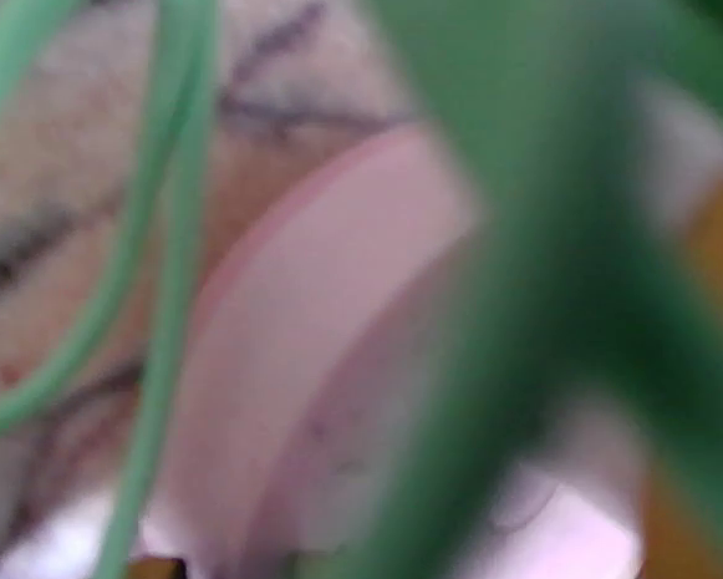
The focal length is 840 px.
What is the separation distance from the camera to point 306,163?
12.7 centimetres

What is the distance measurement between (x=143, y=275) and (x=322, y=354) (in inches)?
1.22

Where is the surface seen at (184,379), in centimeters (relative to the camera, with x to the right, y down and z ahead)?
(-2.2, 1.1, 10.1)

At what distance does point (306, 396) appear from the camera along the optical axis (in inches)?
3.73

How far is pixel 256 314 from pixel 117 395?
0.028 m

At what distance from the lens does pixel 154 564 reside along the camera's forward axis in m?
0.086

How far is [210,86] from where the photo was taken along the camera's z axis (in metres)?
0.113

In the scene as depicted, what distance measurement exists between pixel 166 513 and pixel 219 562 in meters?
0.011

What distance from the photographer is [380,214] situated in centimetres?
10.3

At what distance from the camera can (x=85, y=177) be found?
104 millimetres

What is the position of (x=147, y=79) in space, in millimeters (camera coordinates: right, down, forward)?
(-28, -28, 106)

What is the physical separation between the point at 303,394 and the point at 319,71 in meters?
0.055

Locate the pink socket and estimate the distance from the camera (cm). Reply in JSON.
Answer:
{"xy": [334, 334], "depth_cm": 9.7}

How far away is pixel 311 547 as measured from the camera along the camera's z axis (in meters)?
0.100

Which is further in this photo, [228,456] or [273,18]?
[273,18]

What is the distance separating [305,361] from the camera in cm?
9.6

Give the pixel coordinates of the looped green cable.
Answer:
(543, 60)
